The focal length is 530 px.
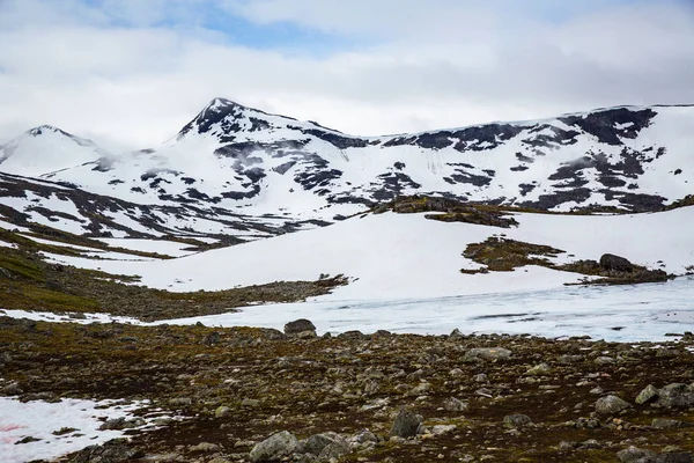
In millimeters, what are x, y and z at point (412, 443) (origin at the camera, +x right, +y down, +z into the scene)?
(1242, 4035, 10039)

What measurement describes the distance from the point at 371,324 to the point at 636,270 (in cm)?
5414

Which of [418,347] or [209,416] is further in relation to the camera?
[418,347]

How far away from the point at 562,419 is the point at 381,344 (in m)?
17.8

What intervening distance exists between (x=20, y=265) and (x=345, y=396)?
226 ft

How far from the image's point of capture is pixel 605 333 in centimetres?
2784

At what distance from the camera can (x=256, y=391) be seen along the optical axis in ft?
57.2

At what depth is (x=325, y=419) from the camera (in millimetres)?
13172

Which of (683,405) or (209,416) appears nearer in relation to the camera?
(683,405)

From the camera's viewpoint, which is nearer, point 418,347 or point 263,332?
point 418,347

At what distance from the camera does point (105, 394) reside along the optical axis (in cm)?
1841

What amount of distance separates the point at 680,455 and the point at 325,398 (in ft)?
33.8

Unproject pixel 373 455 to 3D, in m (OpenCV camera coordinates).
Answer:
(0.46, 3.99, 9.42)

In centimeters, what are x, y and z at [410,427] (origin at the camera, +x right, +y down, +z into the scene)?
(128, 398, 1073)

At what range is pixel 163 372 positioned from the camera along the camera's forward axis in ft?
73.9

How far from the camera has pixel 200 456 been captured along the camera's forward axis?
10.6 m

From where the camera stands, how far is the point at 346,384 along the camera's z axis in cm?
1728

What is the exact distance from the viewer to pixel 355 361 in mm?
22734

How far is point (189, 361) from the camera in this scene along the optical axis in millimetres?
25375

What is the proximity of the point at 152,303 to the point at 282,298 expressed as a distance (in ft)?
60.5

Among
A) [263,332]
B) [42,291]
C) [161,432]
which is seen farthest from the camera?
[42,291]

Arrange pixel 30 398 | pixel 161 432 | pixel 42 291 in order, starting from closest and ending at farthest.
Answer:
pixel 161 432
pixel 30 398
pixel 42 291

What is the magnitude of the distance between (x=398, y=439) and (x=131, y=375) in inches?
602
